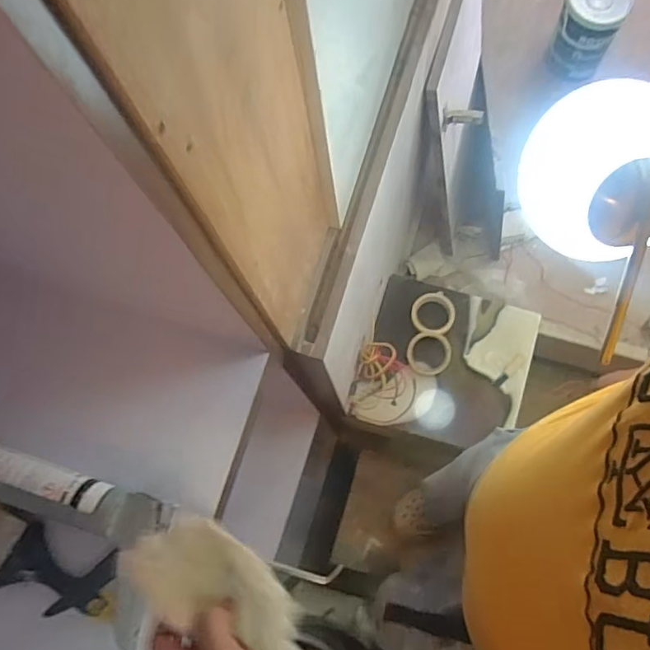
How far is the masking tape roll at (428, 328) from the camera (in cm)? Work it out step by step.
Endpoints: (410, 314), (456, 314)
Physical size ≈ 10.6 cm
Size in pixels = 456 − 410 = 46 px
Focal length ≈ 540 px
Distance from the camera = focal length × physical size ÷ size in pixels = 540 × 10.6 ÷ 46 = 124.4 cm
